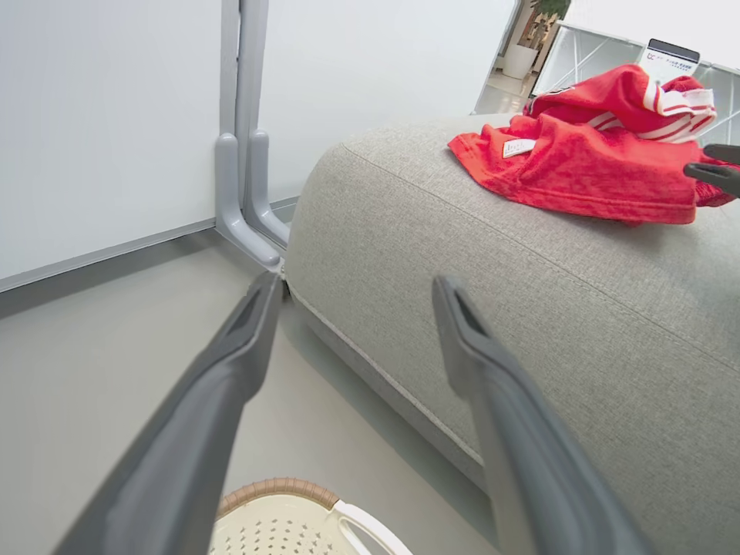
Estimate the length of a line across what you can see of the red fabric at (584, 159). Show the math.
Physical size ≈ 19.3 cm
Endpoints: (477, 182), (693, 136)
Size in the image = √((693 - 477)² + (182 - 136)²) = 221 px
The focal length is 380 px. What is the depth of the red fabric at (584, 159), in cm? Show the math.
Depth = focal length · physical size / size in the image = 380 · 19.3 / 221 = 33.2 cm
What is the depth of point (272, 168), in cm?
75.0
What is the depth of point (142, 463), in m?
0.06
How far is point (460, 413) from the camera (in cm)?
38.6
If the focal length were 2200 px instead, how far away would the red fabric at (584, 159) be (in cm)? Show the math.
Depth = focal length · physical size / size in the image = 2200 · 19.3 / 221 = 192.1 cm
